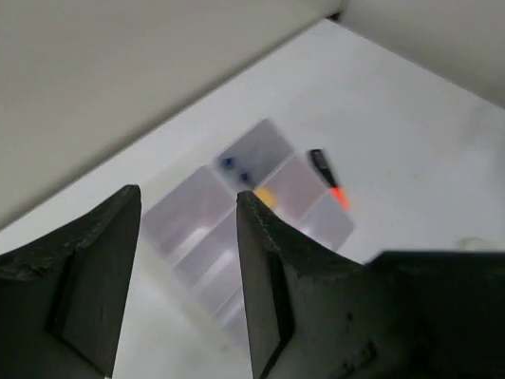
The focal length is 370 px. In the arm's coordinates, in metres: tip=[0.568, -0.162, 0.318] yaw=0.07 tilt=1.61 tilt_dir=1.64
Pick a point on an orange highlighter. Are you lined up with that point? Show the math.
Orange highlighter: pixel (318, 160)
Where the gripper would land if it went straight down: (180, 366)
Error right in the image ≈ 0.184 m
Error up in the image ≈ 0.260 m
Image right, in the arm's axes = (cos(yaw), sin(yaw)) = (cos(0.07), sin(0.07)) = (0.998, 0.070)
Image up, in the arm's axes = (-sin(yaw), cos(yaw)) = (-0.070, 0.998)
Move = error right · image right + error up · image up = 0.184 · (0.998, 0.070) + 0.260 · (-0.070, 0.998) = (0.165, 0.272) m
Goal = tip + move = (0.568, -0.162) + (0.165, 0.272) = (0.733, 0.110) m
Length of the move = √(0.165² + 0.272²) = 0.318 m
Lined up (within 0.02 m)? 0.318 ≥ 0.02, so no
